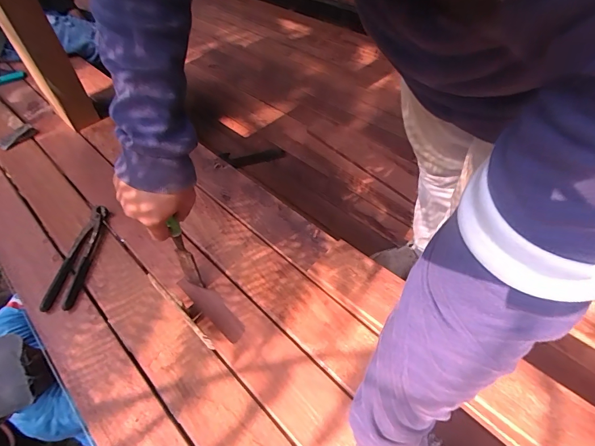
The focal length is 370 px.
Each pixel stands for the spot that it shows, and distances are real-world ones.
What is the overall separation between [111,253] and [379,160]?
878 mm

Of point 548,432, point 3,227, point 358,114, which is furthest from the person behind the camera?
point 358,114

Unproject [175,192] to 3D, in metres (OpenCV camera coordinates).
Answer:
(-0.141, -0.035, 0.426)

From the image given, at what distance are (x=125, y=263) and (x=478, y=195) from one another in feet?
1.968

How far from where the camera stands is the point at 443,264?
25.7 centimetres

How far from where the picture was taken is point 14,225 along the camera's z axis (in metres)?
0.728

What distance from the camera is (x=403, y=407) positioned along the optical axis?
1.104 feet

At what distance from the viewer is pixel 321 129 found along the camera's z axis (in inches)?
55.60

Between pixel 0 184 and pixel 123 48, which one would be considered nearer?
pixel 123 48

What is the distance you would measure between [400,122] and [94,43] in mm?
1132

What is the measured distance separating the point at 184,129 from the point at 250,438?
0.385 m

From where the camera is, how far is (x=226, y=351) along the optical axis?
542 mm

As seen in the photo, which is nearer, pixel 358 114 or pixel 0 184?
pixel 0 184

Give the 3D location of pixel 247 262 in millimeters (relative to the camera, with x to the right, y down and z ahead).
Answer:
(-87, 68, 637)

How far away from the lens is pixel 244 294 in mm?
601

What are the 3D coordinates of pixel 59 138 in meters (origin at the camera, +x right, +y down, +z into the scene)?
(-0.585, -0.208, 0.905)

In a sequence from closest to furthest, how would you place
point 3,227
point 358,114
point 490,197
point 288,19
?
1. point 490,197
2. point 3,227
3. point 358,114
4. point 288,19

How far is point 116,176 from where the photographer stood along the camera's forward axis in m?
0.425

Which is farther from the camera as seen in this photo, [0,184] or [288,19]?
[288,19]

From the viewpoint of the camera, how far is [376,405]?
0.370 meters

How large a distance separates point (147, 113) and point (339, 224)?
85.5cm

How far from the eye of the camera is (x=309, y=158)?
4.368 ft

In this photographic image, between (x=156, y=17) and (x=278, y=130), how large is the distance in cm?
114.1
